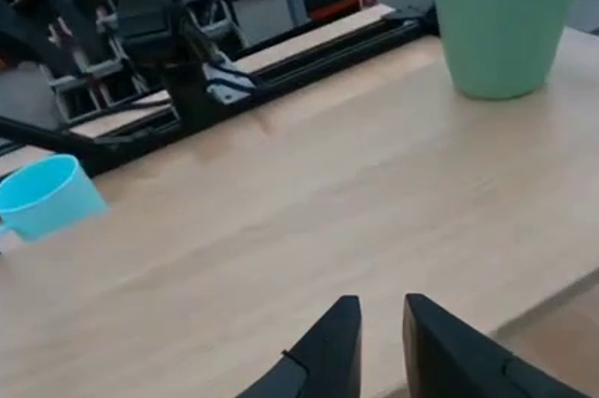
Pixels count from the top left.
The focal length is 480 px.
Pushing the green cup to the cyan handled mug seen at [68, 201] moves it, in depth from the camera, farther
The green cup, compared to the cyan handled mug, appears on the right side in the image.
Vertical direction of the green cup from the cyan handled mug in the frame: up
